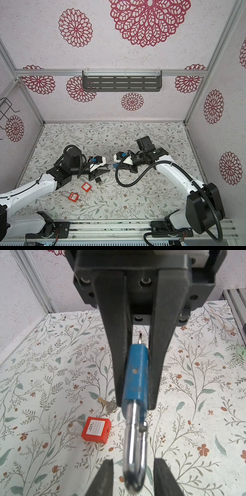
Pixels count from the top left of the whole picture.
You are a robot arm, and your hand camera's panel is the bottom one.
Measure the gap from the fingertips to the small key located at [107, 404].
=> 0.262m away.
